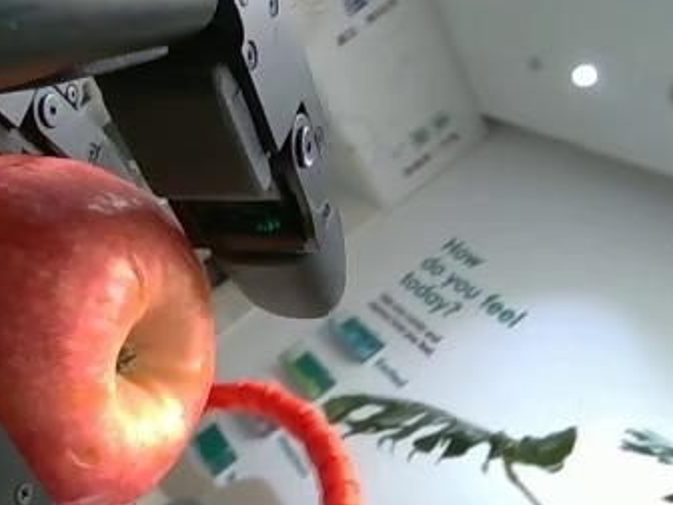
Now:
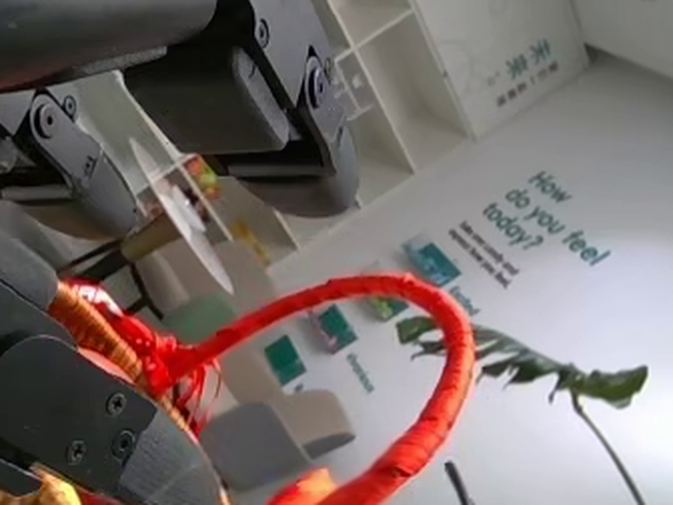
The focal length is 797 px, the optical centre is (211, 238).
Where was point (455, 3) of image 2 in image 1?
[355, 80]
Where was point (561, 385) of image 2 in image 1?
[494, 455]
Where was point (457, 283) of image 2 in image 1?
[382, 355]
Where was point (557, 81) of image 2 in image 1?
[459, 150]
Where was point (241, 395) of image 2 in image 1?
[171, 492]
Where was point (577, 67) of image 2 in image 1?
[476, 136]
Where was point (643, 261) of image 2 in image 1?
[559, 319]
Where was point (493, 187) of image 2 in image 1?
[408, 256]
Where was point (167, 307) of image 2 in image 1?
hidden
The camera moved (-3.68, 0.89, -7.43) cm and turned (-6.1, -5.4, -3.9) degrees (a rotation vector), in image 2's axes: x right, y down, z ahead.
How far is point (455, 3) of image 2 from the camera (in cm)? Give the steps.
Match in image 1: (355, 80)
Lens distortion: small
Corrected for the turn = (355, 80) rotated by (6.1, 5.4, 3.9) degrees = (453, -2)
Shift in y = -2 - 3 = -5 px, too small to triangulate
Depth ≈ 375.6 cm
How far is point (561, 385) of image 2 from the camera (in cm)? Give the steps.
Match in image 1: (494, 455)
Lens distortion: small
Corrected for the turn = (494, 455) rotated by (6.1, 5.4, 3.9) degrees = (560, 394)
Shift in y = 394 - 385 = 9 px, too small to triangulate
Depth ≈ 200.3 cm
